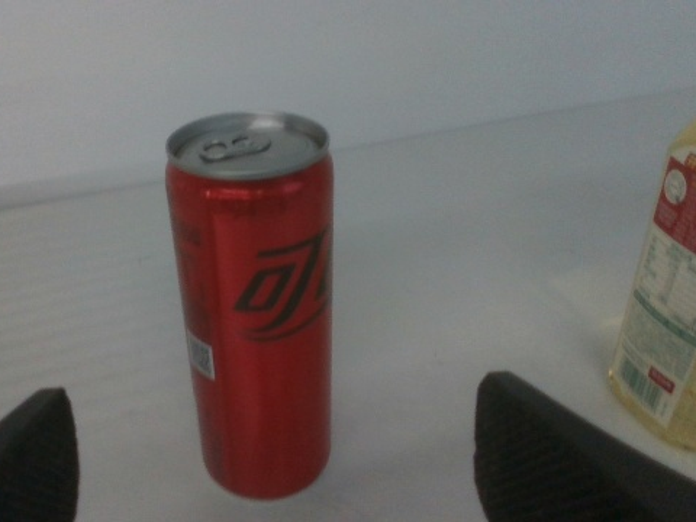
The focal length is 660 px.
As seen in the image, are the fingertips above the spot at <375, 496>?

Yes.

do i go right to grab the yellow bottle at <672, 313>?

Yes.

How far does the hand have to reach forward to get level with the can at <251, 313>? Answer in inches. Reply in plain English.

The fingertips would draw level with the can at <251, 313> after a forward move of 3.6 in.

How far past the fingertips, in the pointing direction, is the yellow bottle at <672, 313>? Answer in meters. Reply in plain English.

To be level with the yellow bottle at <672, 313>, the gripper must still advance 0.148 m.

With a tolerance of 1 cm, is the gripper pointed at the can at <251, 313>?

No.

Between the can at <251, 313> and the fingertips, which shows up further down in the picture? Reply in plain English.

The fingertips are further down in the picture.

